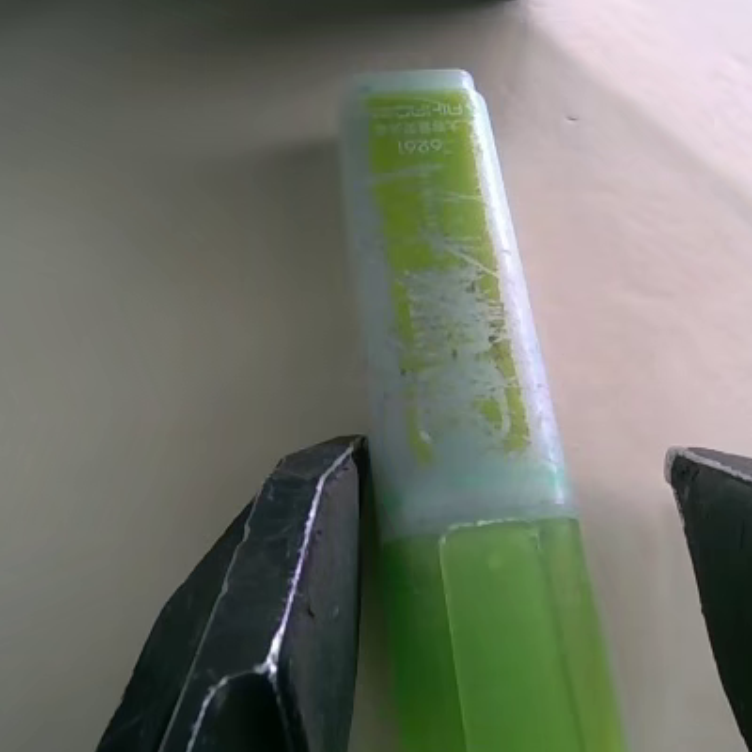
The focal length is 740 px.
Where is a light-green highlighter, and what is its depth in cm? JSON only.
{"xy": [504, 698], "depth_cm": 8.3}
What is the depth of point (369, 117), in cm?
11.7
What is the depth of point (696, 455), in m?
0.100
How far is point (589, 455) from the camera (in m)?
0.111
